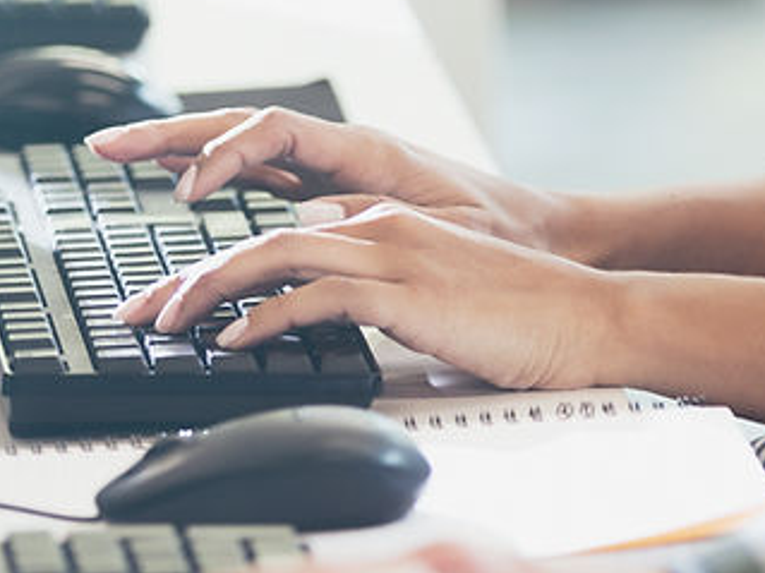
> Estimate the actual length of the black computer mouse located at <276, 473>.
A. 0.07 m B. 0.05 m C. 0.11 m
C
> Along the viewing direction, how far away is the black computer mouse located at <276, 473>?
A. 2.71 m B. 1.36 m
B
